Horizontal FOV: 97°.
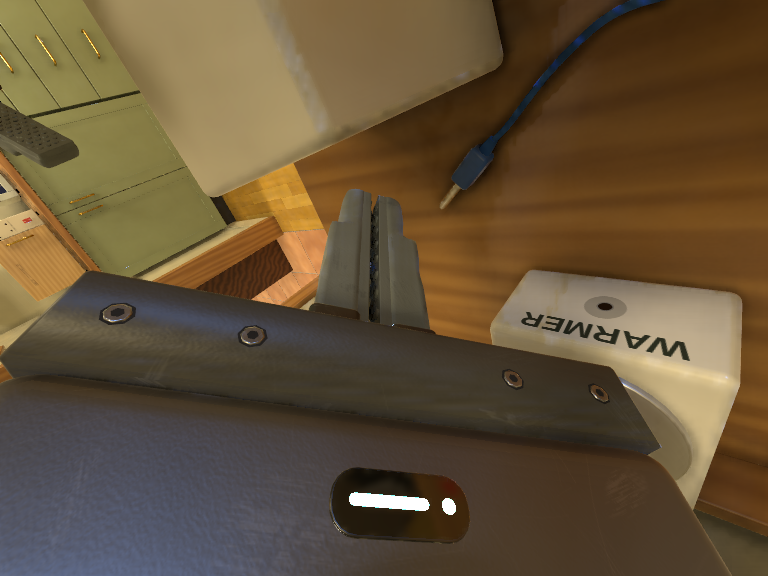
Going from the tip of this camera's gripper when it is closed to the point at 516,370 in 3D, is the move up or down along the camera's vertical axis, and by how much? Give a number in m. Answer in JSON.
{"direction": "down", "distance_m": 0.050}

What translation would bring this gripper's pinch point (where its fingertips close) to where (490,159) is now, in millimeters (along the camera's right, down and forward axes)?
(79, -55, 82)

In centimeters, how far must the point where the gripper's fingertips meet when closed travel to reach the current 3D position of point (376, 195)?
18.9

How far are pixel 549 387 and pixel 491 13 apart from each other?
20.5 centimetres

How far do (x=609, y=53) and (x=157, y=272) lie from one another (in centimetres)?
224.2

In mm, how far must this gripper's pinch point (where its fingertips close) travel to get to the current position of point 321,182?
243

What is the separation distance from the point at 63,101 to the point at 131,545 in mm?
2527

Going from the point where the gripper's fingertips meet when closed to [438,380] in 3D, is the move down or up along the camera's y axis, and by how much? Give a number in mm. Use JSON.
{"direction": "down", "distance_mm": 49}

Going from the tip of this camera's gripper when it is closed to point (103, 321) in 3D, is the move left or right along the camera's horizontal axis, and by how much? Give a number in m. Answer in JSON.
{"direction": "left", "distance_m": 0.037}

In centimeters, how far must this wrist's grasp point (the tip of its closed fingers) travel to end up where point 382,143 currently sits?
16.7

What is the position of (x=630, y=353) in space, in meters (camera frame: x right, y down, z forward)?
(0.129, 0.034, 0.179)

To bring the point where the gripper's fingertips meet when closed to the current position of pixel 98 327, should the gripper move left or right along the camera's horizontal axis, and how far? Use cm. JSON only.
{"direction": "left", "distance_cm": 3.7}

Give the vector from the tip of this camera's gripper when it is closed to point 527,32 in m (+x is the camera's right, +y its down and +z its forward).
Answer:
(0.085, -0.107, 0.038)

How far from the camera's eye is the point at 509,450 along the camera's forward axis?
56 mm

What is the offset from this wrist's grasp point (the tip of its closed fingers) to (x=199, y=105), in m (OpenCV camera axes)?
(-0.075, -0.049, 0.003)

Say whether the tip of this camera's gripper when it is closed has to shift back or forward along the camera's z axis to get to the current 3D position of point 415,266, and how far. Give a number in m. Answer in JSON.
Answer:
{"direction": "back", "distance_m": 0.038}

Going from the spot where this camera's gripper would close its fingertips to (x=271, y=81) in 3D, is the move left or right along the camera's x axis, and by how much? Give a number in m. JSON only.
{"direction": "left", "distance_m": 0.031}

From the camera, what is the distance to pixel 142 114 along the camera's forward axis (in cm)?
196.8

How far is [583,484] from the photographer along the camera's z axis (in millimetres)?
55

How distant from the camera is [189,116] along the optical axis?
16.3cm
